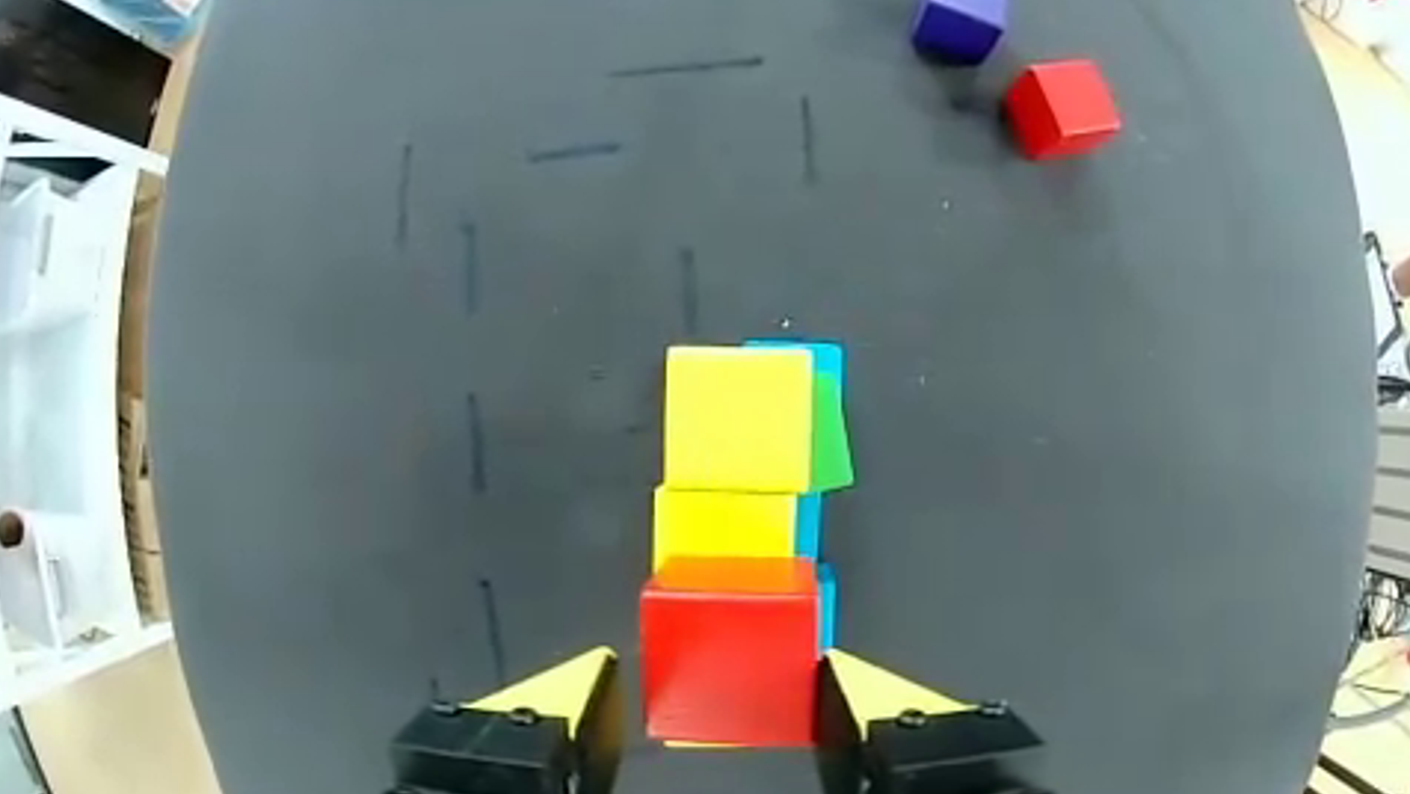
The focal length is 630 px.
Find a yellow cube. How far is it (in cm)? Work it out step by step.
Position in the image: (736, 431)
Edges: (665, 420), (810, 420)
Apparent size = 810 - 665 = 145 px
True size ≈ 3.0 cm
Depth = focal length × true size / apparent size = 630 × 3.0 / 145 = 13.0 cm
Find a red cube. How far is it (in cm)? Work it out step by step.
Position in the image: (730, 623)
Edges: (644, 651), (816, 651)
Apparent size = 816 - 644 = 172 px
True size ≈ 2.9 cm
Depth = focal length × true size / apparent size = 630 × 2.9 / 172 = 10.6 cm
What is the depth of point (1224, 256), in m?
0.205
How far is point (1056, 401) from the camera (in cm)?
21.2
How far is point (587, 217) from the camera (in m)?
0.220
